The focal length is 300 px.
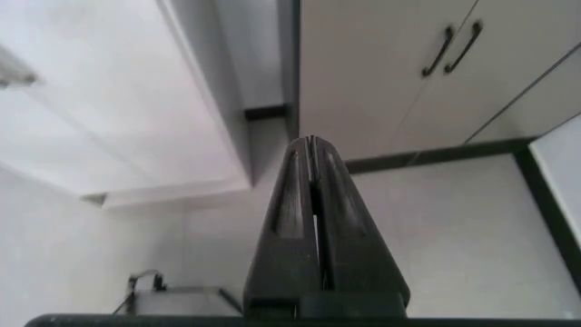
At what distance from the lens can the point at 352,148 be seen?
3.043ft

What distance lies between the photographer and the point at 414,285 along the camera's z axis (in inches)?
43.10
